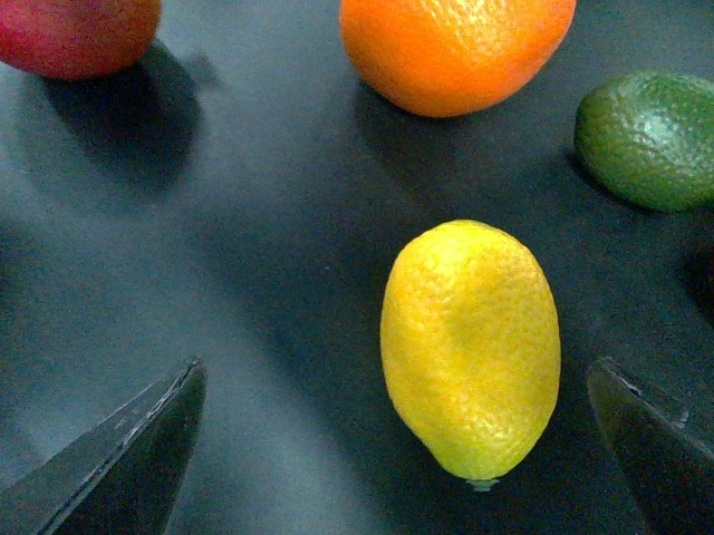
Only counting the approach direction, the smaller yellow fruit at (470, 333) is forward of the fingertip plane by 26 mm.
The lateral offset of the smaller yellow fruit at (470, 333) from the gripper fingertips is 25 mm right.
